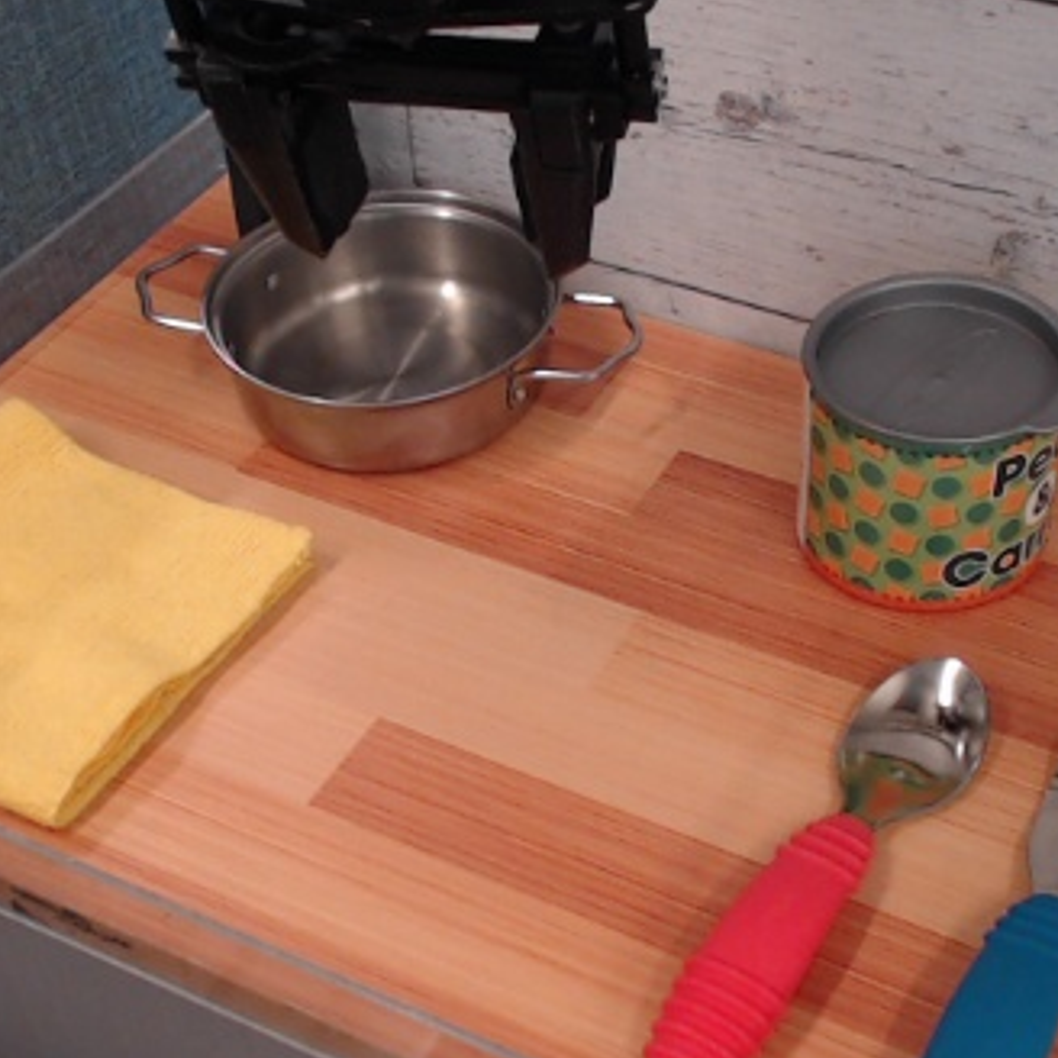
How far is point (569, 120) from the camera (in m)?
0.373
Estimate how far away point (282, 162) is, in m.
0.401
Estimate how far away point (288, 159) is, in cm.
40.1
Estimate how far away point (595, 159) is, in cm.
38.3
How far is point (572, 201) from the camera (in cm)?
39.2
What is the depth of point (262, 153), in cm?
40.0
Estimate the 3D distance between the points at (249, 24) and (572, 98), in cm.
6.8
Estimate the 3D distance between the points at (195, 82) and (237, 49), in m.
0.018
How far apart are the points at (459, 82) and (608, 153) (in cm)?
4.0
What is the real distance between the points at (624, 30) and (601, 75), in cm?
1.2
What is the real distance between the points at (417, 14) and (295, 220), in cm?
6.8
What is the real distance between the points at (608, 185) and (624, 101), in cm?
4.1
